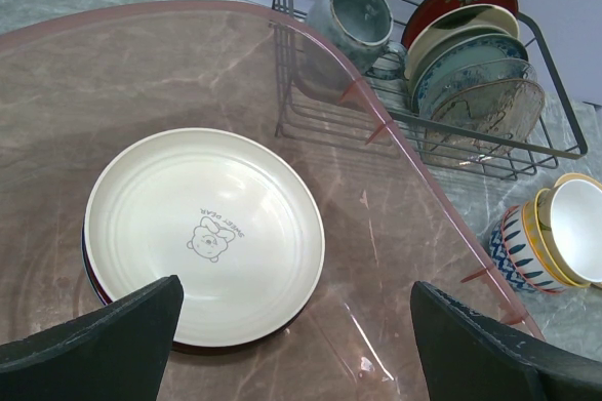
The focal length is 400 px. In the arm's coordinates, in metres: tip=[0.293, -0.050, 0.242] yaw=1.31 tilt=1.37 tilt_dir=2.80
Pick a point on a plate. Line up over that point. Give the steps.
Plate: pixel (201, 205)
Spot straight below the gripper: (199, 374)
Offset right in the image ≈ -0.023 m
Offset up in the image ≈ 0.140 m
Image right, in the arm's axes = (cos(yaw), sin(yaw)) = (cos(1.31), sin(1.31)) = (0.258, 0.966)
Image up, in the arm's axes = (-sin(yaw), cos(yaw)) = (-0.966, 0.258)
Move = offset right × image right + offset up × image up = -0.023 × (0.258, 0.966) + 0.140 × (-0.966, 0.258) = (-0.141, 0.014) m
New position = tip + move = (0.293, -0.050) + (-0.141, 0.014) = (0.152, -0.036) m
Distance to move = √((-0.141)² + 0.014²) = 0.142 m
Lined up before moving (within 0.02 m)? 0.142 ≥ 0.02, so no
